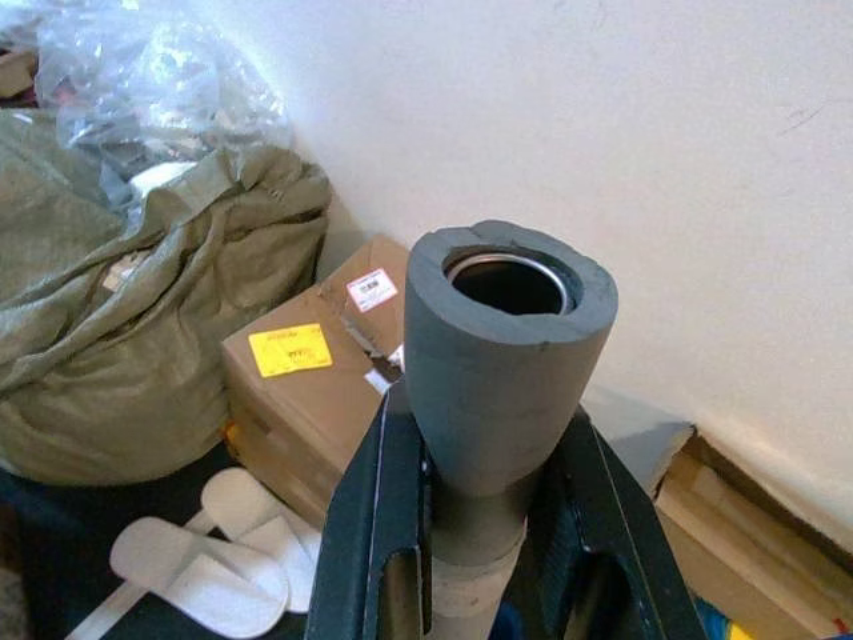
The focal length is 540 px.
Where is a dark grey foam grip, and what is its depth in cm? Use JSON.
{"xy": [496, 379], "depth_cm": 6.1}
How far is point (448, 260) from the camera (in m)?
0.071
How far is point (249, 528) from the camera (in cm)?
85.0
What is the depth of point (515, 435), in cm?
6.7
